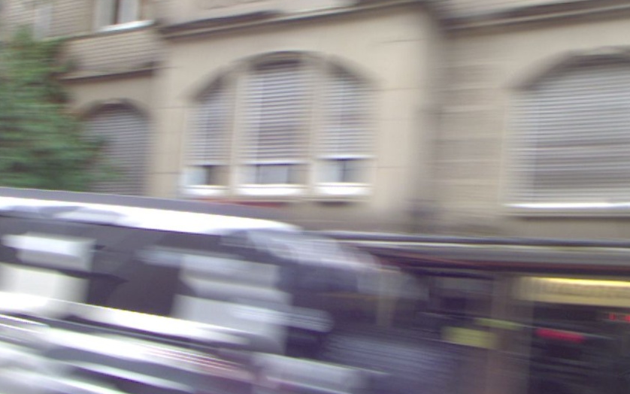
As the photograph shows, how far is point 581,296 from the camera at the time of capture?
8.31 meters

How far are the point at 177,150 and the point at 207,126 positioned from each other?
1.99ft

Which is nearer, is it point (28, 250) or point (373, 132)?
point (28, 250)

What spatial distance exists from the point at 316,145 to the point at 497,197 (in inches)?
101

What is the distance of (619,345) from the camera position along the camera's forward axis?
886 cm

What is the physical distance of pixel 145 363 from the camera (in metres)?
2.96

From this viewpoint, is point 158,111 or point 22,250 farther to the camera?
point 158,111

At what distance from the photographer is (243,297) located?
2.96 meters

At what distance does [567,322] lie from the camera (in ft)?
27.4

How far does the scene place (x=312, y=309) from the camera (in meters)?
3.37

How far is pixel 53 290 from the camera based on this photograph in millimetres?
3360

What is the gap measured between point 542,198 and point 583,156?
0.73 m

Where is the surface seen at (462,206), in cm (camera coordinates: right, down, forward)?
(202, 15, 1033)

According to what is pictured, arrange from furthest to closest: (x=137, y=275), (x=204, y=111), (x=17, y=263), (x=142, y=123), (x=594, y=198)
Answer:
(x=142, y=123) → (x=204, y=111) → (x=594, y=198) → (x=17, y=263) → (x=137, y=275)

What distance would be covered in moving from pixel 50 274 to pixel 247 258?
102 centimetres

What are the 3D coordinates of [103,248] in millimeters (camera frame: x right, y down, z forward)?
(-943, 220, 3270)

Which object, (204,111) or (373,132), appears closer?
(373,132)

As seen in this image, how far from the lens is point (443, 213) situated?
34.3 feet

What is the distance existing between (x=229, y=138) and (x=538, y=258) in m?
5.19

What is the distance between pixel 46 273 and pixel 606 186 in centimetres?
802

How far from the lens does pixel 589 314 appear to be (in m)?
9.06

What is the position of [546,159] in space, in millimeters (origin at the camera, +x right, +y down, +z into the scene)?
(3089, -461, 10148)

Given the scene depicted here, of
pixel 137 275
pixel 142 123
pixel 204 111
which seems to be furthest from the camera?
pixel 142 123
